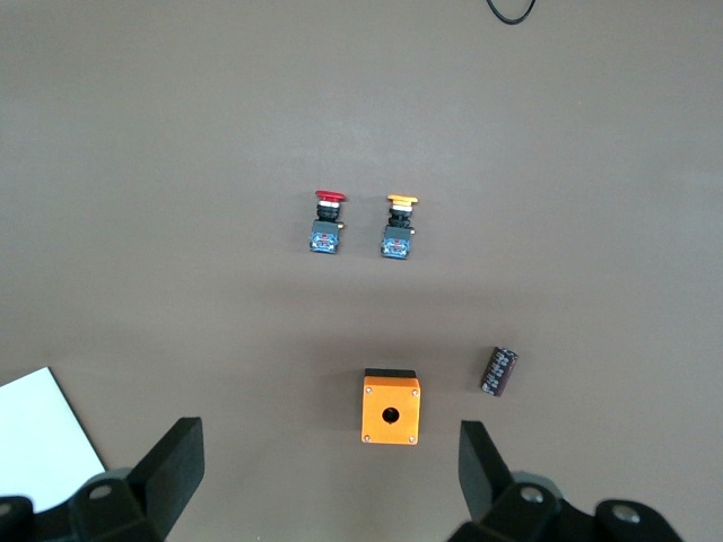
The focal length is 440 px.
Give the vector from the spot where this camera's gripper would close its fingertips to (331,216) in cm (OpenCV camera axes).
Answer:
(-3.2, -13.3, 40.4)

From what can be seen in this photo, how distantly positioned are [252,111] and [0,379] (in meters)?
0.53

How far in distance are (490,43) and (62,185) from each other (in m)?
0.59

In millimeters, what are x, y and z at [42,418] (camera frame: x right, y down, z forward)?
(-429, 194, 576)

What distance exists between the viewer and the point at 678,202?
0.57 metres

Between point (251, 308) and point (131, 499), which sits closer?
point (131, 499)

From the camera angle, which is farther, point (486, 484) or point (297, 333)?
point (297, 333)

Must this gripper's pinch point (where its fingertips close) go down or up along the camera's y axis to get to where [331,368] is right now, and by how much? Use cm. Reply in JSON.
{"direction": "down", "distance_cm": 7.5}

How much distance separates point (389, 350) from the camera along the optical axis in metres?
0.61

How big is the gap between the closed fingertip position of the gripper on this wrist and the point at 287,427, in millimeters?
503

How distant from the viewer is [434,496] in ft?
2.10

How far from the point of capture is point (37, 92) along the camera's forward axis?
0.57 metres

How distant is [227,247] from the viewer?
593 mm

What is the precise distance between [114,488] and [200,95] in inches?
22.00

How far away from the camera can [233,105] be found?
566 millimetres

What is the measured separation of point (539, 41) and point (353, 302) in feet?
1.35

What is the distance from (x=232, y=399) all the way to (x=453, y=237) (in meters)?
0.39

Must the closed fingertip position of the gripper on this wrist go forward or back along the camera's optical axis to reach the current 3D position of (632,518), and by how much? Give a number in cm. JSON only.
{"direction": "back", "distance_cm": 7.0}

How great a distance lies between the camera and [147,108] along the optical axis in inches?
22.39

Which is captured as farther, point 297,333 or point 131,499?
point 297,333

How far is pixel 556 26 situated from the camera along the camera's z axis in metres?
0.54

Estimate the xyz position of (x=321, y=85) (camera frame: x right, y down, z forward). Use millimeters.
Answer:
(-55, -241, 560)

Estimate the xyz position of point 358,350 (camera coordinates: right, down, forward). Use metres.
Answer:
(-0.008, 0.109, 0.610)

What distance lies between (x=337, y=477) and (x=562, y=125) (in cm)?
57.7

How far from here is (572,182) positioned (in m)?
0.57
